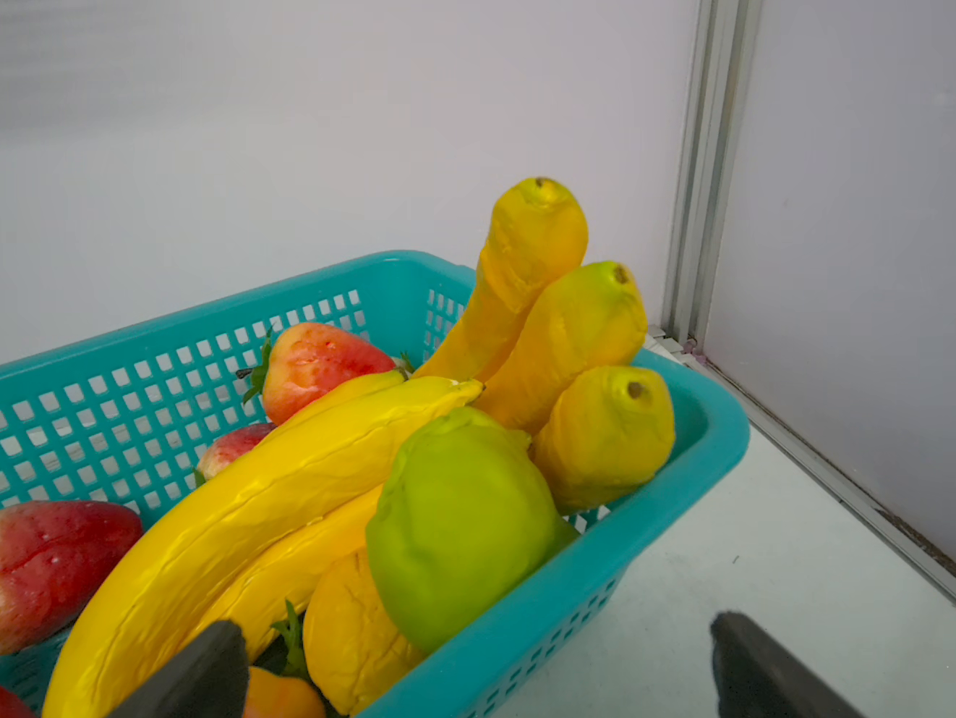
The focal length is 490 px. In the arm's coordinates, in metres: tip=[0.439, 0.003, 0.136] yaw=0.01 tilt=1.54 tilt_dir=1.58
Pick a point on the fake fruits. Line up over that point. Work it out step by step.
Fake fruits: pixel (267, 499)
Where the gripper would land: (472, 692)
Offset right in the image: about -0.079 m
Offset up in the image: about 0.084 m
Image right, in the arm's axes = (cos(yaw), sin(yaw)) = (cos(0.01), sin(0.01)) = (1.000, 0.010)
Image up, in the arm's axes = (-sin(yaw), cos(yaw)) = (-0.010, 1.000)
Move = offset right * image right + offset up * image up = -0.079 * (1.000, 0.010) + 0.084 * (-0.010, 1.000) = (-0.080, 0.083) m
New position = tip + move = (0.439, 0.003) + (-0.080, 0.083) = (0.359, 0.086) m
Distance to move = sqrt((-0.080)^2 + 0.083^2) = 0.115 m
Lined up to begin with (within 0.02 m)? 0.115 >= 0.02, so no
